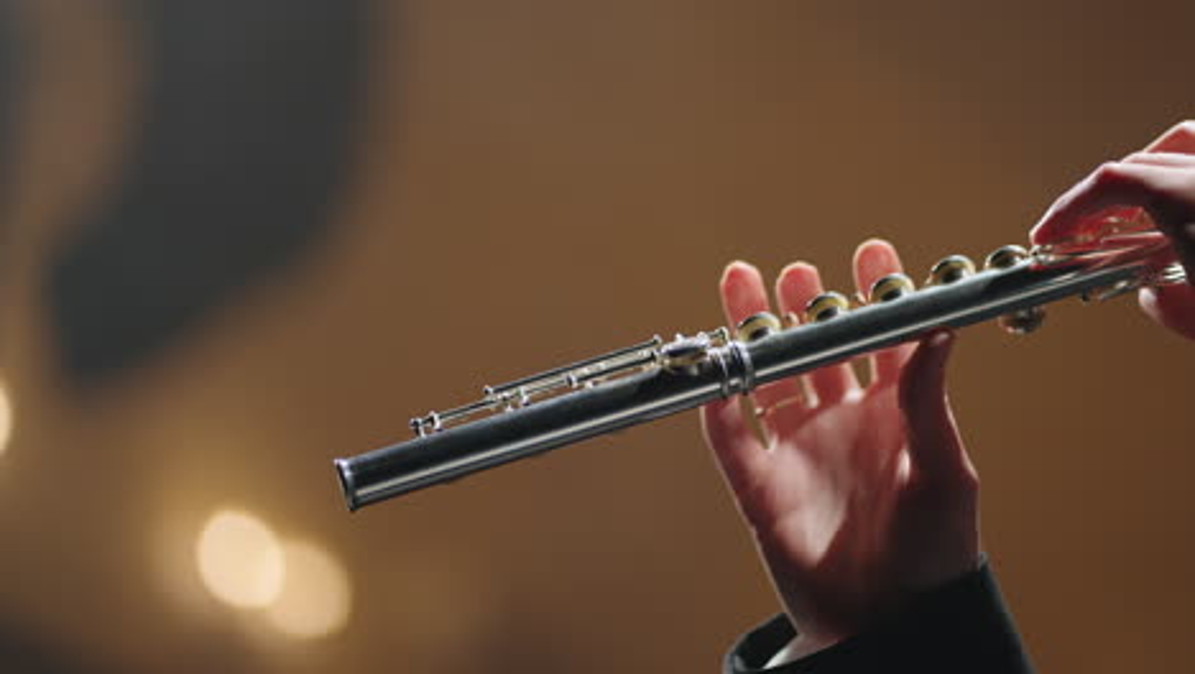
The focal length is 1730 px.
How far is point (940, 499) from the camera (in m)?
0.625
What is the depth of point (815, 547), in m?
0.636
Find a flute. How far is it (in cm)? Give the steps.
Pixel: (734, 361)
Edges: (343, 468), (1155, 246)
Size in pixels = √((1155 − 343)² + (468 − 246)²) = 842 px
True size ≈ 31.0 cm
Distance = focal length × true size ÷ size in pixels = 1730 × 31.0 ÷ 842 = 63.7 cm
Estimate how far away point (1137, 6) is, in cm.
94.8
